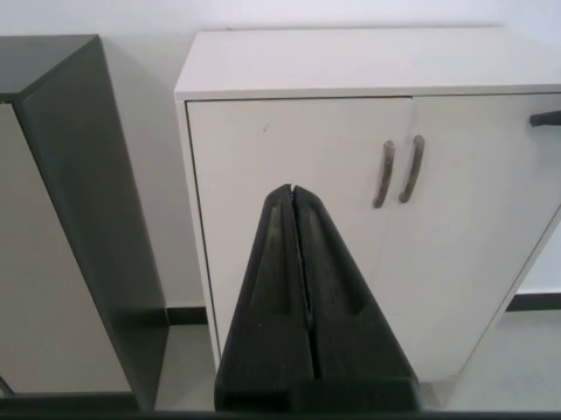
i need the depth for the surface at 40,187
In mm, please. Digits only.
439

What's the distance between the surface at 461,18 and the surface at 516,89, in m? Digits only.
0.224

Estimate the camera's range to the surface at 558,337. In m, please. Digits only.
1.064

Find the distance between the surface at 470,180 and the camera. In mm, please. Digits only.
548

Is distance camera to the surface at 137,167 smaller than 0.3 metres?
no

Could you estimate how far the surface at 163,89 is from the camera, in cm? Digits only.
64.4

